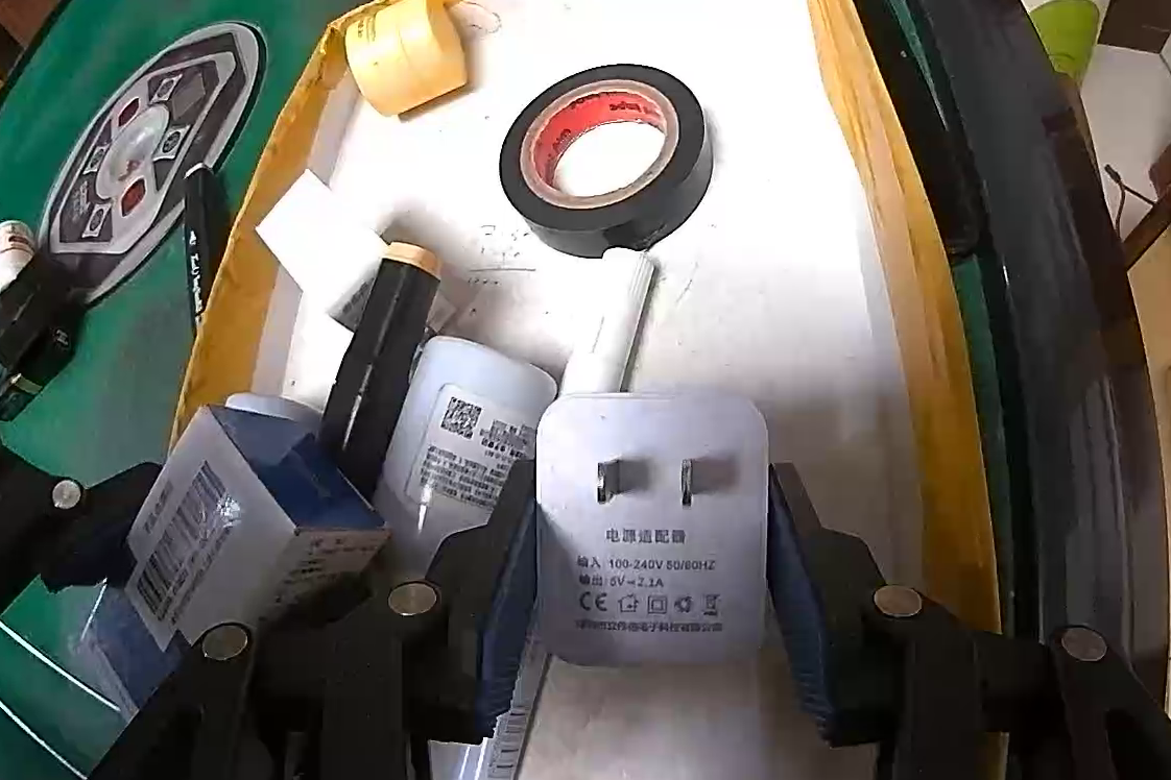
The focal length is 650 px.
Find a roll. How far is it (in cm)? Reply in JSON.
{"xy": [649, 208], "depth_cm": 16.6}
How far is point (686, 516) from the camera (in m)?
0.10
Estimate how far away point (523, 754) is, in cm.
12.8
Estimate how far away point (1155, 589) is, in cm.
12.8
